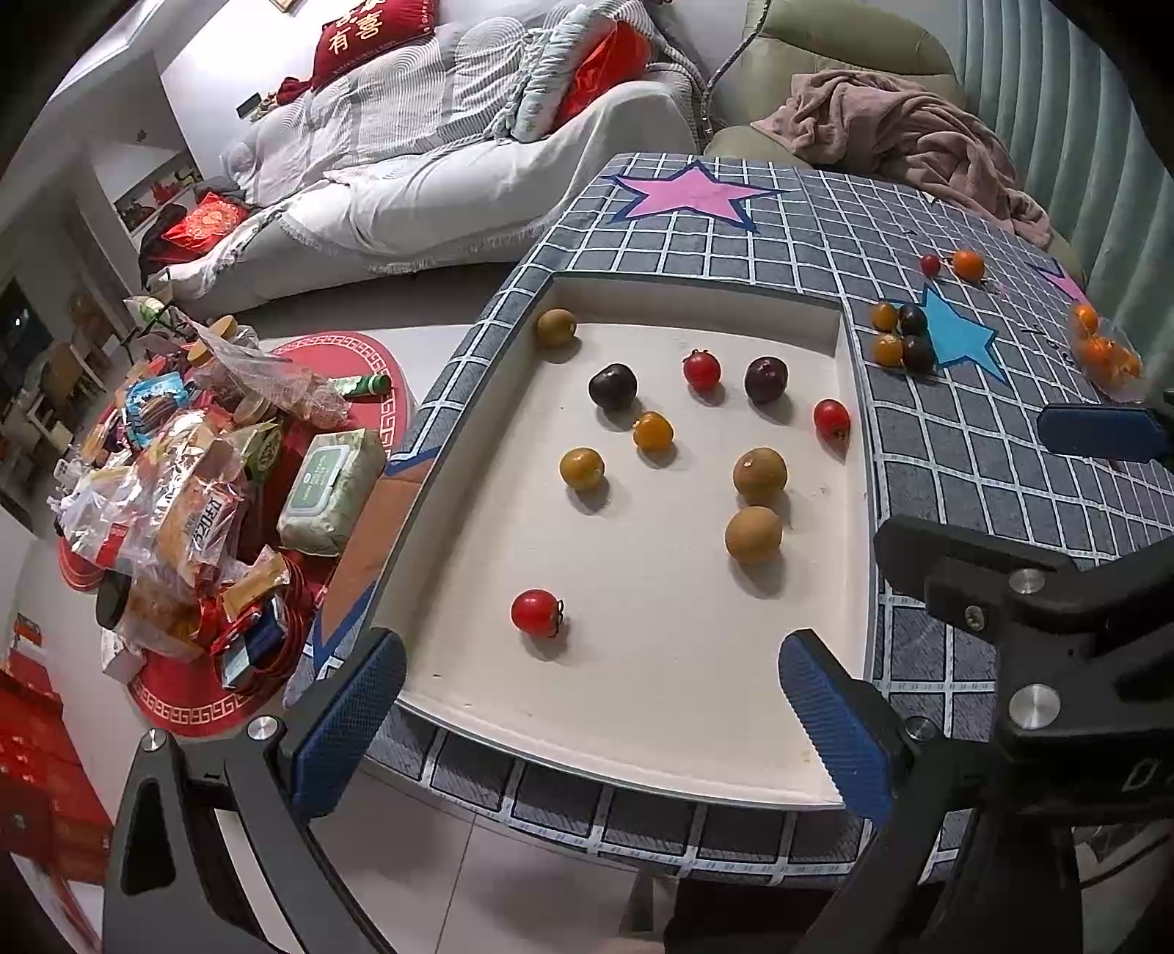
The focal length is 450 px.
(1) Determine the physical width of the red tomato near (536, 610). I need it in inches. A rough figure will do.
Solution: 1
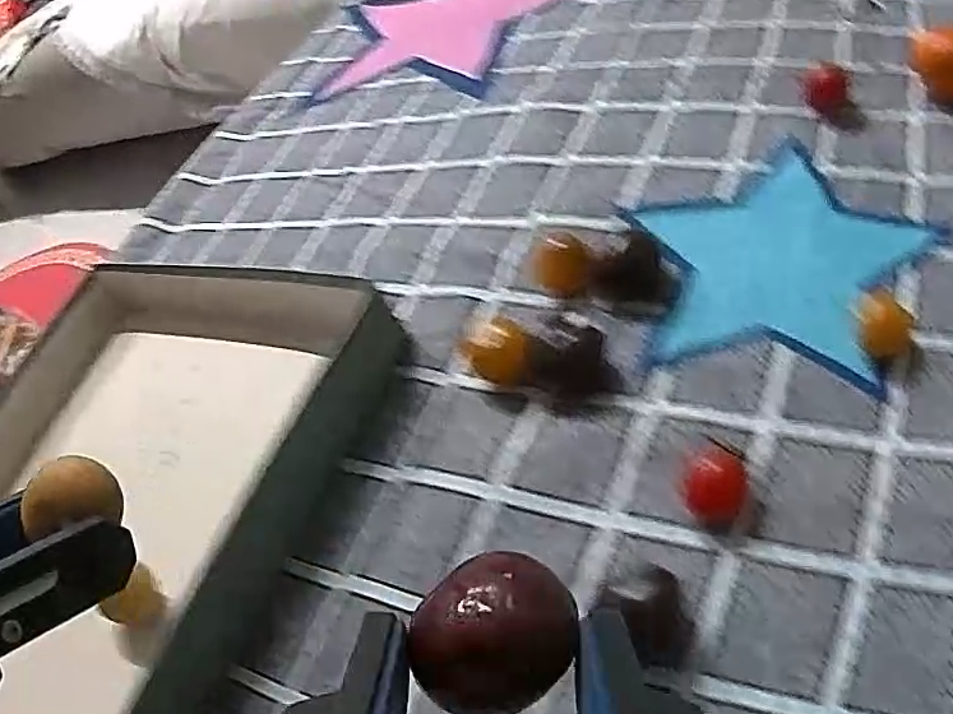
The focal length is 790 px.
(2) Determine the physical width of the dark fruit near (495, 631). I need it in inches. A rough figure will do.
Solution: 1
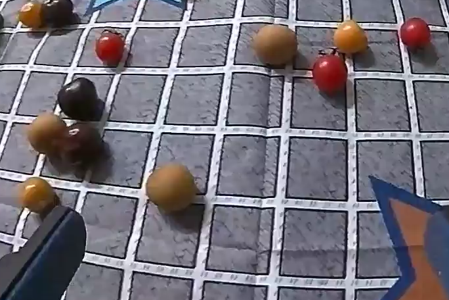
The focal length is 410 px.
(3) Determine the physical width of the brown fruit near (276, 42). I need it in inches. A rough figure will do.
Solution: 1
